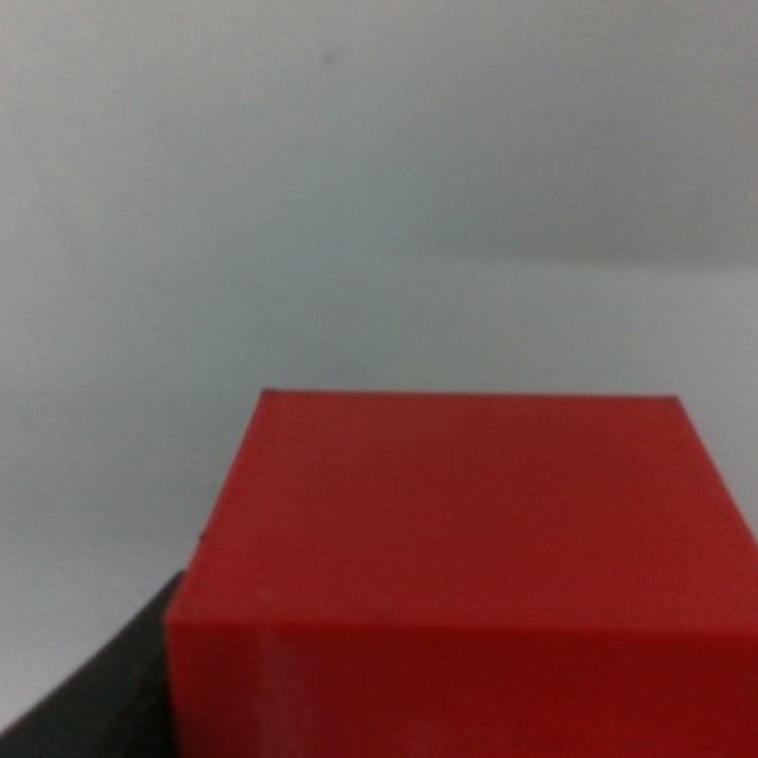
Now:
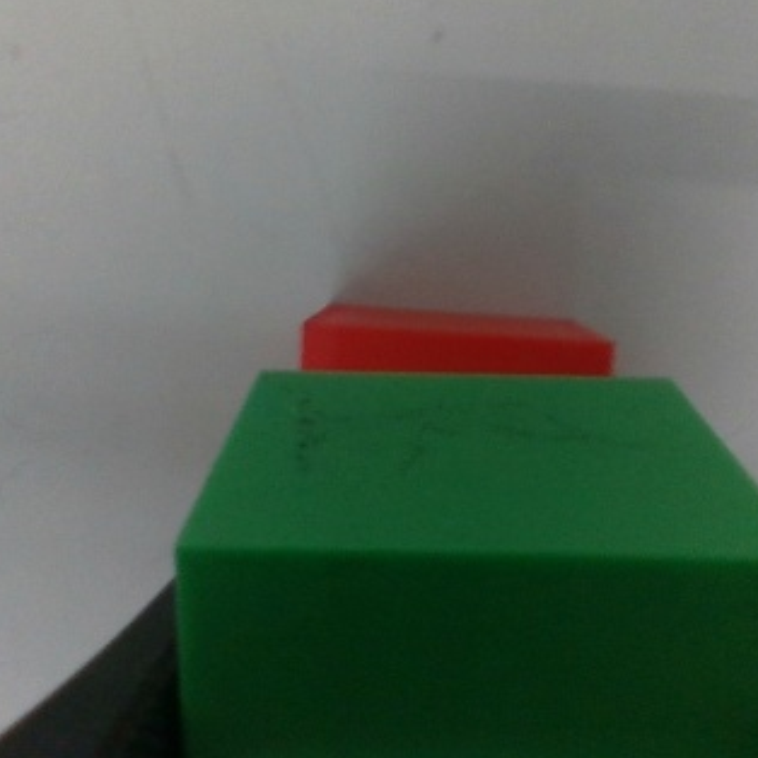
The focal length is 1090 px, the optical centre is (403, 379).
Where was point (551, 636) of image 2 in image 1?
moved
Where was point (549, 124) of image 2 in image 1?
[474, 148]
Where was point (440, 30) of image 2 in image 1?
[340, 48]
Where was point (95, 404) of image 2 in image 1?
[11, 477]
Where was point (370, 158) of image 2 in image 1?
[275, 199]
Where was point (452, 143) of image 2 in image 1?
[366, 177]
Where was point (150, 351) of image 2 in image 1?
[61, 420]
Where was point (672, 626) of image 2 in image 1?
moved
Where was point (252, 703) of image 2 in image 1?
moved
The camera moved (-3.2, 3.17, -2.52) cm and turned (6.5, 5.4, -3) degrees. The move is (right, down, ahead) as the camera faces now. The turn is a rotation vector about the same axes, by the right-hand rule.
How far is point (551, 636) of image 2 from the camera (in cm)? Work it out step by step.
In image 1: it moved, so can't triangulate
Depth ≈ 9.0 cm
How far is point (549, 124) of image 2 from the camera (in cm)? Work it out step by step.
In image 1: (474, 148)
Lens distortion: small
With the camera's turn undone = (474, 148) rotated by (-6.5, -5.4, 3) degrees = (379, 276)
Parallax in x = 379 − 549 = -170 px
Pixels from centre = 379 − 403 = -24 px
Depth = (focal length × move right − pixels from centre × move ahead) / parallax = (1090 × (-3.2) − (-24) × (-2.52)) / (-170) = (-3488 − 60.48) / (-170) = -3548.48 / (-170) = 20.9 cm
